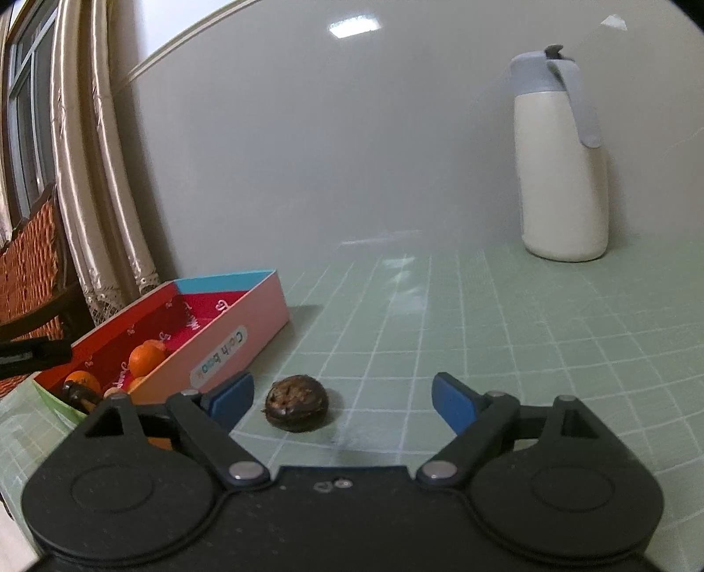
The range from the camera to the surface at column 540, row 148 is 29.4 cm.
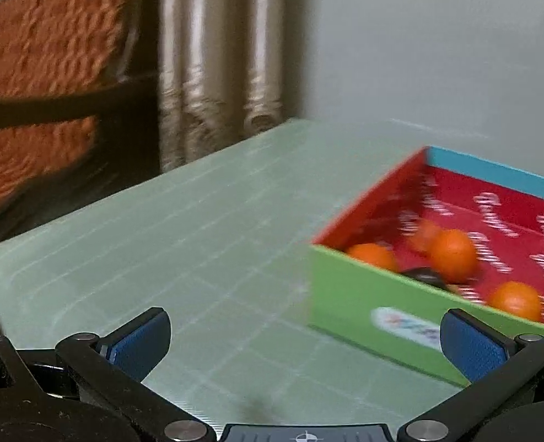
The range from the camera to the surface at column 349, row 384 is 20.1 cm.
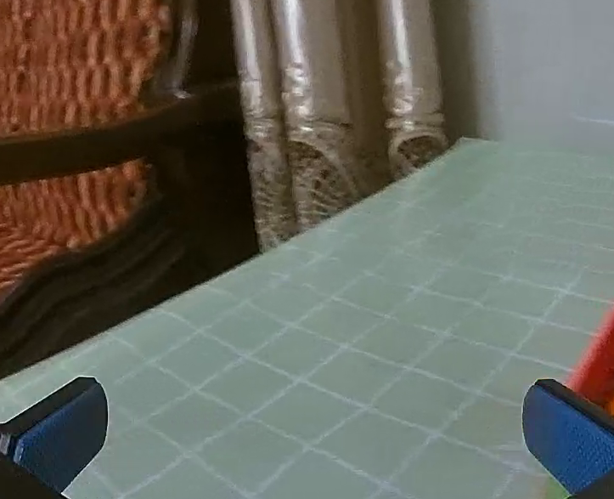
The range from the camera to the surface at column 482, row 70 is 64.7 cm.
